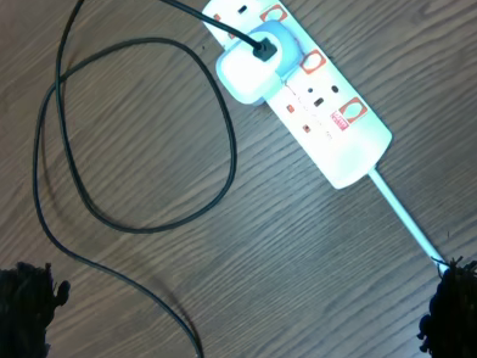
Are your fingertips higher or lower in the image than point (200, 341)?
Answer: higher
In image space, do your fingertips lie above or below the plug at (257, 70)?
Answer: below
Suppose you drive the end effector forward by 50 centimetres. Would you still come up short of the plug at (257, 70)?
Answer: no
